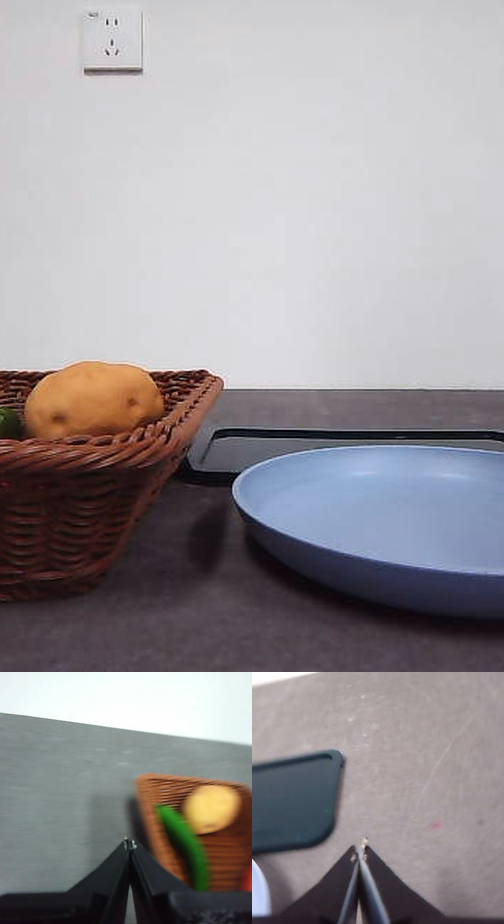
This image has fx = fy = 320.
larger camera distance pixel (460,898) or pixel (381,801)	pixel (381,801)
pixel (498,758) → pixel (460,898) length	18 centimeters
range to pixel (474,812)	30 centimeters
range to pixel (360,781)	36 centimeters
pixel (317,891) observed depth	9 centimeters
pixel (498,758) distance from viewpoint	35 centimeters
